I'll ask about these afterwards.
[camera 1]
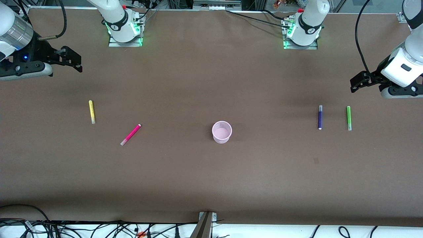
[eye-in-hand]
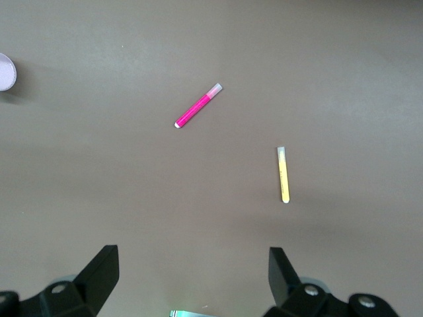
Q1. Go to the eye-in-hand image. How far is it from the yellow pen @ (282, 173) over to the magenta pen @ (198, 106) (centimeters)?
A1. 24.7 centimetres

